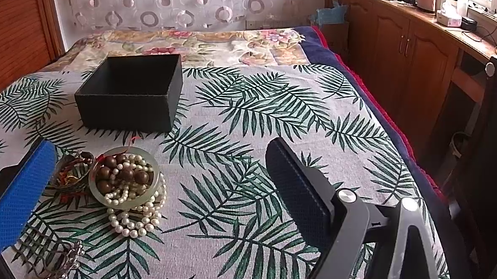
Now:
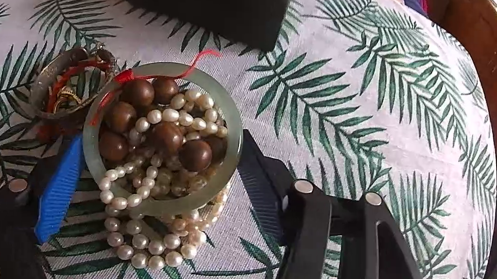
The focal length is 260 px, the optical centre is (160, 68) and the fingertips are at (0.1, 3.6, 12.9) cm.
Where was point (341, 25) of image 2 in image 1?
[214, 102]
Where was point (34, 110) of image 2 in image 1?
[54, 189]
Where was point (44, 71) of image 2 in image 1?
[52, 170]
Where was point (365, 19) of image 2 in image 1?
[233, 90]
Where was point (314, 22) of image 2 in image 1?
[196, 107]
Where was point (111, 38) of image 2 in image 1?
[83, 148]
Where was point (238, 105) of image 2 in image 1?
[158, 160]
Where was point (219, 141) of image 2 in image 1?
[150, 173]
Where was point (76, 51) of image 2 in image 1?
[67, 157]
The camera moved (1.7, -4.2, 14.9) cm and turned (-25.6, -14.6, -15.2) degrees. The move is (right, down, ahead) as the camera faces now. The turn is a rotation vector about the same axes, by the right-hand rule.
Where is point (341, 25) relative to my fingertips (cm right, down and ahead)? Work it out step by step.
Match in image 1: (214, 102)
Lens distortion: too large to triangulate
Estimated depth ≈ 18.8 cm
Right of the camera ≈ 16.0 cm
Down from the camera ≈ -3.9 cm
From the fingertips = (right, down, depth) - fingertips = (16.0, -3.9, 18.8) - (0.1, 3.6, 12.9) = (15.9, -7.5, 5.9) cm
Is that point where the fingertips would close? no
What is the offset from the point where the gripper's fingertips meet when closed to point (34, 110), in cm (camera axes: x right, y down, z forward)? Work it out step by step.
Match in image 1: (54, 189)
Lens distortion: too large to triangulate
Estimated depth ≈ 14.0 cm
Right of the camera ≈ -7.5 cm
Down from the camera ≈ 2.5 cm
From the fingertips = (right, down, depth) - fingertips = (-7.5, 2.5, 14.0) - (0.1, 3.6, 12.9) = (-7.6, -1.1, 1.1) cm
Is that point where the fingertips would close? no
